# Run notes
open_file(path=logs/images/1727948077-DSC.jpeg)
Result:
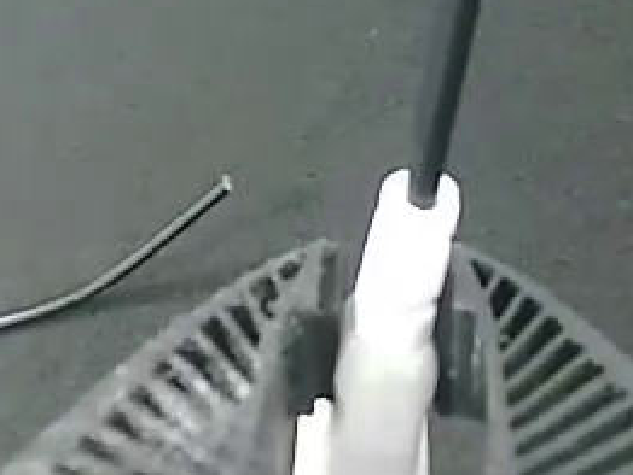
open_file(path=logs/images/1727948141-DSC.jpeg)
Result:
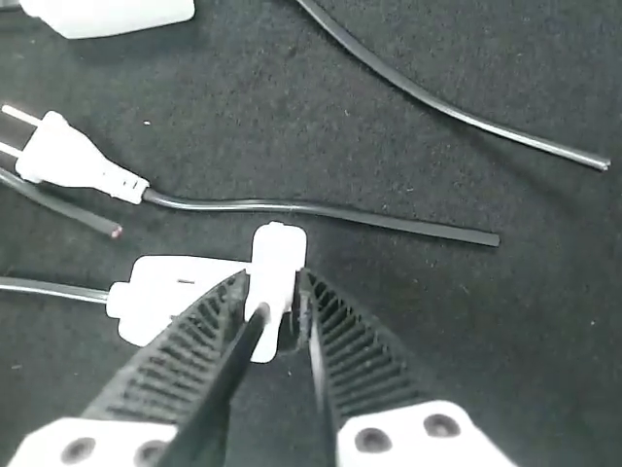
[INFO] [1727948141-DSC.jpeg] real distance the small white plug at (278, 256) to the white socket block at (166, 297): 1.6 inches
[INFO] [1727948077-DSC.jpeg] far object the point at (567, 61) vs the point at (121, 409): the point at (567, 61)
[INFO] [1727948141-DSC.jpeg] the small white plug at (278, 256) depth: 5.1 inches
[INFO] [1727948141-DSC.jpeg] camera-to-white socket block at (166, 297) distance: 5.5 inches
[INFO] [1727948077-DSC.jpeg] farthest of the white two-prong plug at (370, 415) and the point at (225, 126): the point at (225, 126)
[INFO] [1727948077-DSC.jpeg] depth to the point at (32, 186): 12.0 inches
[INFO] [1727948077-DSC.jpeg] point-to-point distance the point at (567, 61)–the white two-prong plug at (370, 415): 5.5 inches
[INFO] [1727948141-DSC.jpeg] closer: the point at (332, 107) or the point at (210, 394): the point at (210, 394)
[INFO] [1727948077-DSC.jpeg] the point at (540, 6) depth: 10.1 inches
